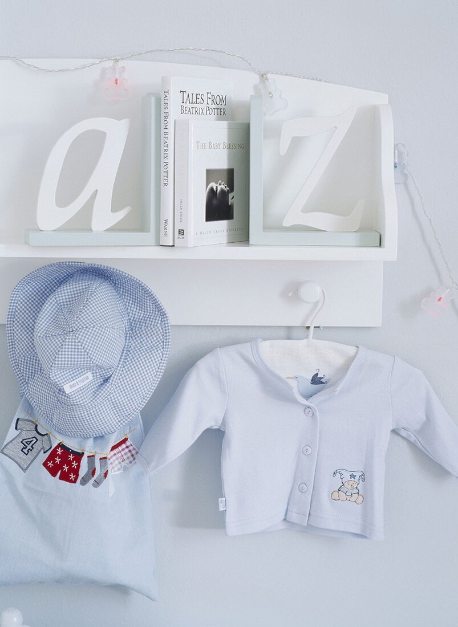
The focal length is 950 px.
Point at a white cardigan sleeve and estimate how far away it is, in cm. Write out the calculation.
Pixel: (187, 414)
Endpoints: (145, 471), (222, 362)
Size in pixels = √((222 − 145)² + (471 − 362)²) = 133 px
True size ≈ 20.3 cm
Distance = focal length × true size / size in pixels = 950 × 20.3 / 133 = 145.0 cm
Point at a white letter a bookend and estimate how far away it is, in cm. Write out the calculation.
Pixel: (94, 182)
Endpoints: (52, 230), (114, 119)
Size in pixels = √((114 − 52)² + (230 − 119)²) = 127 px
True size ≈ 17.6 cm
Distance = focal length × true size / size in pixels = 950 × 17.6 / 127 = 131.7 cm
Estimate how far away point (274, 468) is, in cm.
145.4
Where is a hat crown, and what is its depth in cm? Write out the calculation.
Pixel: (80, 328)
Endpoints: (60, 386), (99, 277)
Size in pixels = √((99 − 60)² + (386 − 277)²) = 116 px
True size ≈ 16.4 cm
Distance = focal length × true size / size in pixels = 950 × 16.4 / 116 = 134.3 cm
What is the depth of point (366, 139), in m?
1.431
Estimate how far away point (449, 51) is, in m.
1.440
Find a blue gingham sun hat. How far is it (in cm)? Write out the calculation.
Pixel: (86, 345)
Endpoints: (62, 261), (112, 432)
Size in pixels = √((112 − 62)² + (432 − 261)²) = 178 px
True size ≈ 26.1 cm
Distance = focal length × true size / size in pixels = 950 × 26.1 / 178 = 139.3 cm
